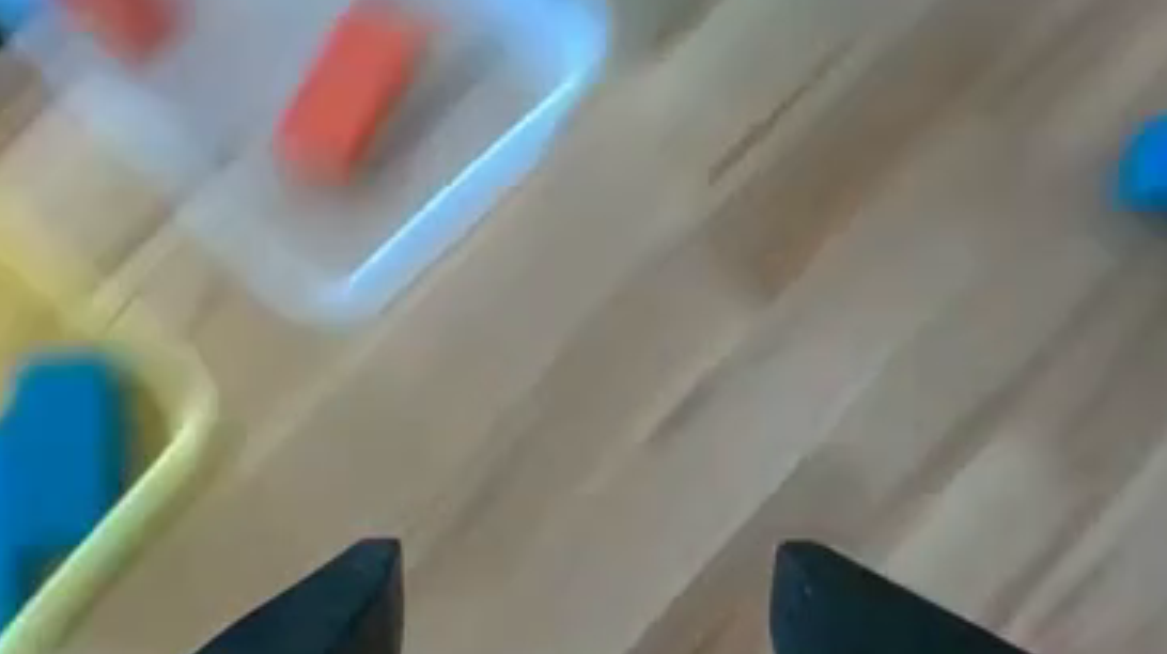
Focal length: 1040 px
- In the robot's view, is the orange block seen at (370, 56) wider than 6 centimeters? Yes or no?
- no
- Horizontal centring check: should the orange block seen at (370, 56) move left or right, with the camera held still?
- right
